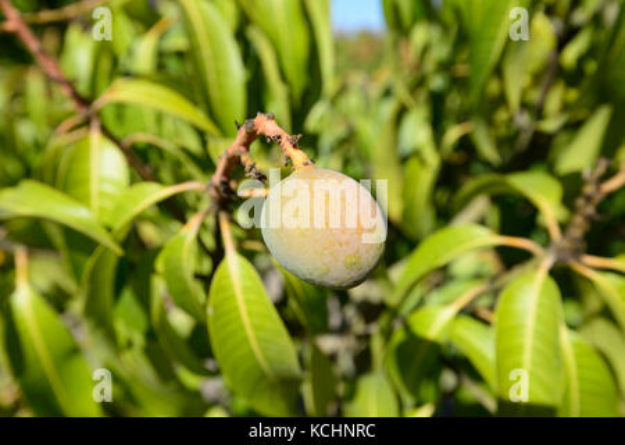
What's the camera's distance to the elongated leaf seen at [252, 340]?
54.1 centimeters
What's the camera's distance to the unripe green mango seen at [324, 227]?
41.3 centimeters
What's the camera's distance to the point at [307, 15]?
59.7 centimeters
What's the camera's distance to the point at [78, 142]?
59.7 centimeters
What's the camera's distance to the point at [153, 351]?
64.8 centimeters
What's the camera's distance to the point at [84, 244]?
58.8 centimeters
